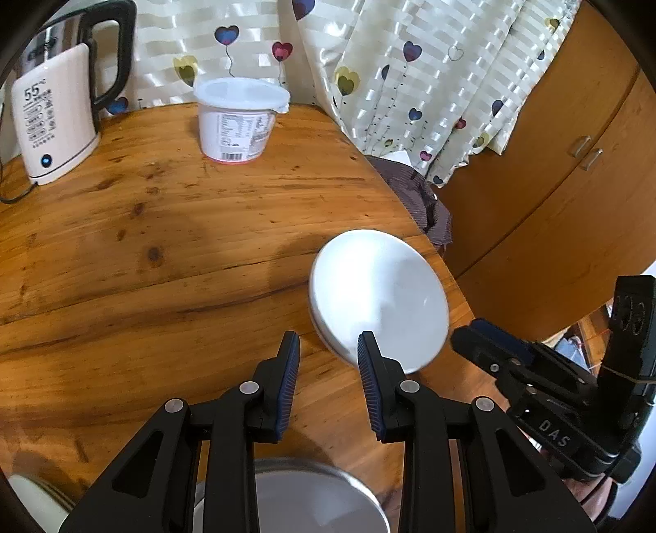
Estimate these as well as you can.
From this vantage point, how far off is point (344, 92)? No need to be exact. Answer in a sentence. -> In camera coordinates, point (344, 92) has a depth of 49 cm.
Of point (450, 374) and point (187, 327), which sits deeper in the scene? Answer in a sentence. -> In terms of distance to the camera, between point (450, 374) and point (187, 327) the larger belongs to point (450, 374).
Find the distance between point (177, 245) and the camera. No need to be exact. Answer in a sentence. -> Point (177, 245) appears at a camera distance of 20 cm.
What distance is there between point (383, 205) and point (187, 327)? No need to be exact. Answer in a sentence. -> The segment joining point (383, 205) and point (187, 327) has a length of 28 cm.
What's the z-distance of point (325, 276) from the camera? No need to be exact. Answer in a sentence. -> Measured from the camera, point (325, 276) is 16 cm away.
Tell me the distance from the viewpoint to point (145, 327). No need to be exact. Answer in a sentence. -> In camera coordinates, point (145, 327) has a depth of 15 cm.
